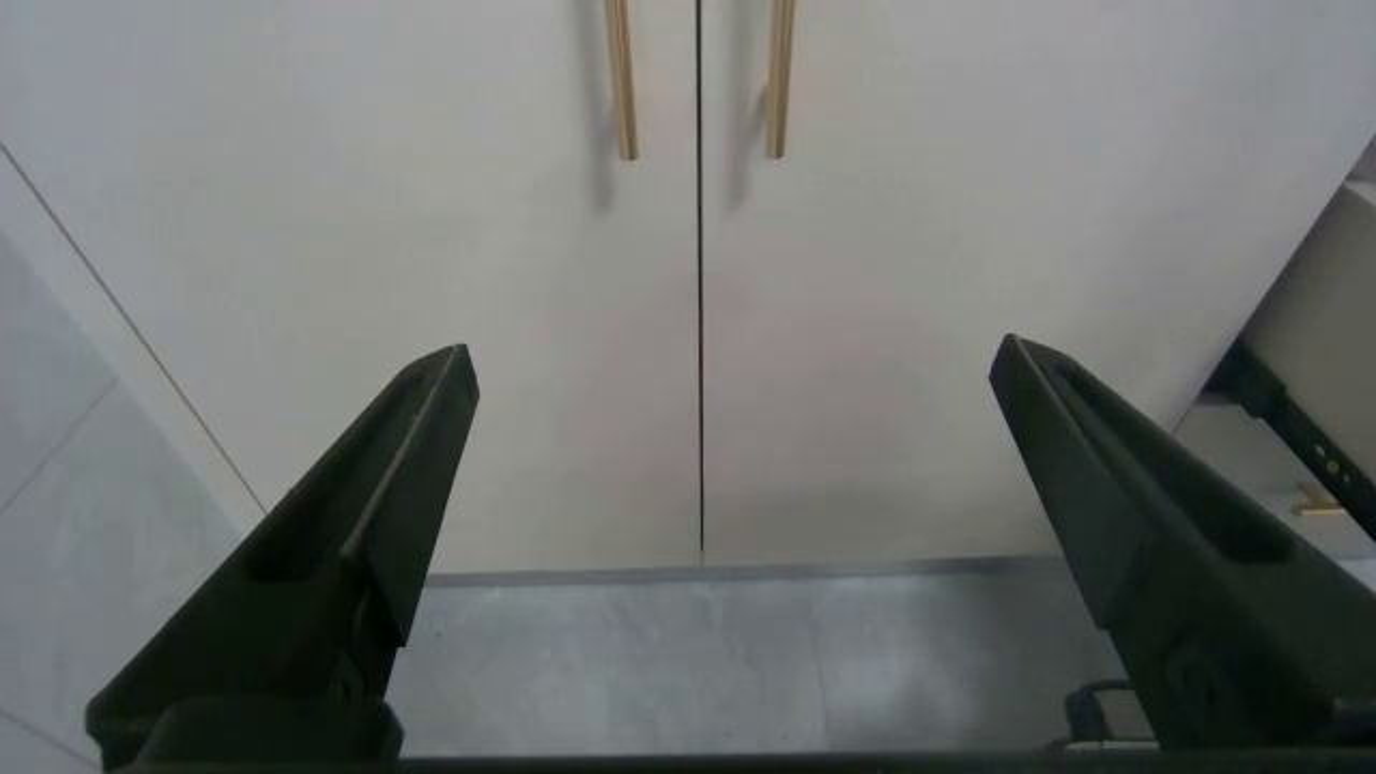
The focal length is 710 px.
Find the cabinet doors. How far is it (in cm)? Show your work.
Position in the image: (925, 323)
Edge pixels: (706, 281), (1273, 281)
Apparent size = 1273 − 706 = 567 px
True size ≈ 34.7 cm
Distance from the camera = focal length × true size / apparent size = 710 × 34.7 / 567 = 43.5 cm
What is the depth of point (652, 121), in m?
0.350
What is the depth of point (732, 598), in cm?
71.7
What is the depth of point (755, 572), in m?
0.725
